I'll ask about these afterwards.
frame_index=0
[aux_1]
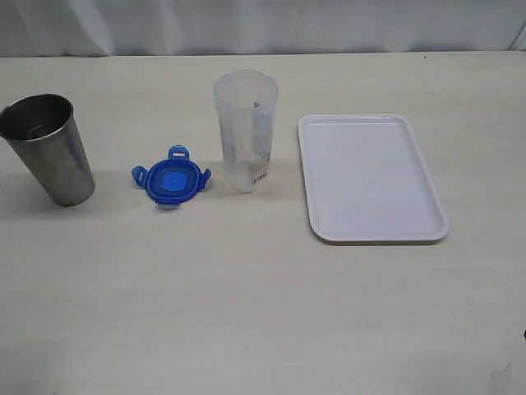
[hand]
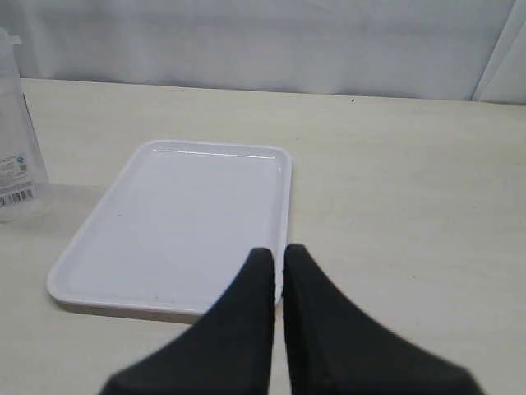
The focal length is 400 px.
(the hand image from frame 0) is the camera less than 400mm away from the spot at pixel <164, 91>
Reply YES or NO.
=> NO
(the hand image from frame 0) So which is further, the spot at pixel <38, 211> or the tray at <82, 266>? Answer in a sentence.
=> Measured from the camera, the farther of the spot at pixel <38, 211> and the tray at <82, 266> is the spot at pixel <38, 211>.
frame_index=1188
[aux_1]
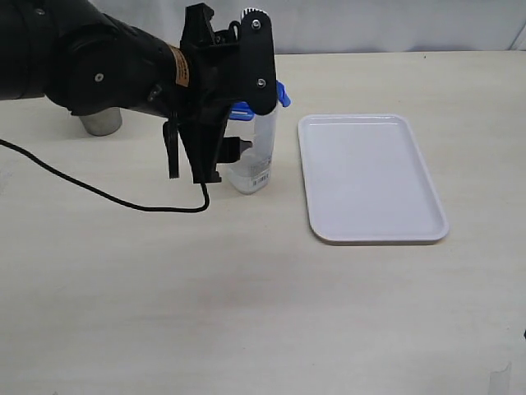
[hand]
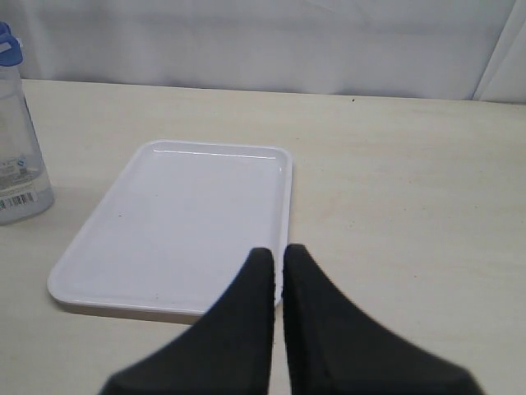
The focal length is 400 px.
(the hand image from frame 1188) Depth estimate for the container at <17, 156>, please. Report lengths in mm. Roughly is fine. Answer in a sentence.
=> The depth of the container at <17, 156> is 398mm.
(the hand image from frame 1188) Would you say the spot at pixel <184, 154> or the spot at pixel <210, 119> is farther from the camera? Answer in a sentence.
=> Between the spot at pixel <184, 154> and the spot at pixel <210, 119>, the one lying at greater depth is the spot at pixel <210, 119>.
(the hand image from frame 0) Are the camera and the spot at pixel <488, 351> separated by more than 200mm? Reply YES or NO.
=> YES
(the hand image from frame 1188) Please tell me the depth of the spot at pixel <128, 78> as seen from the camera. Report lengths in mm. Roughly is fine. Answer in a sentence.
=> The distance between the lens and the spot at pixel <128, 78> is 772mm.
